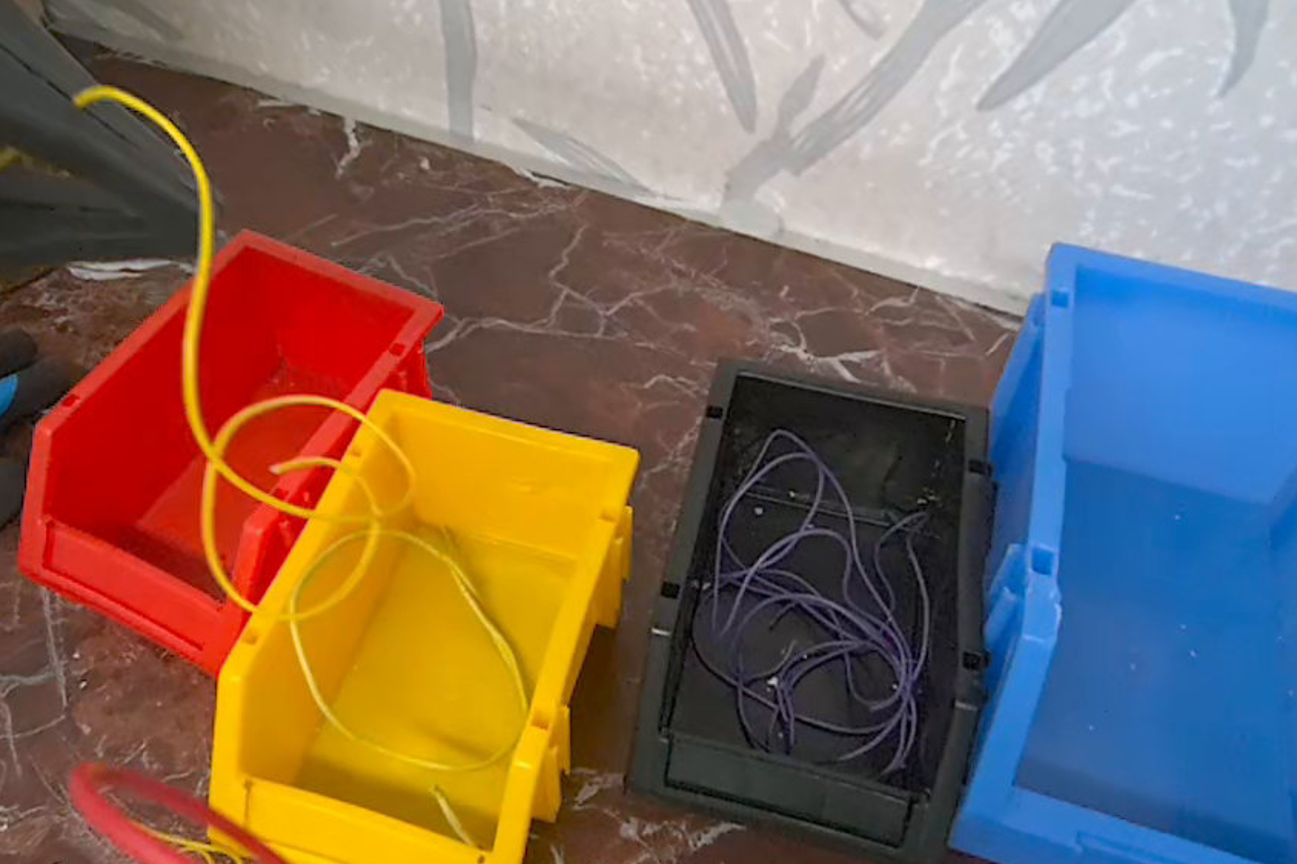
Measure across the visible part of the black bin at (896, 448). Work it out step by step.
True size ~ 18.1 cm
Opposite edges: (785, 829), (867, 389)
Size in pixels = sqrt((867 - 785)**2 + (829 - 389)**2) = 448 px
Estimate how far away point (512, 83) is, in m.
0.699
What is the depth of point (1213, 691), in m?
0.457
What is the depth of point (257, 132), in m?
0.712
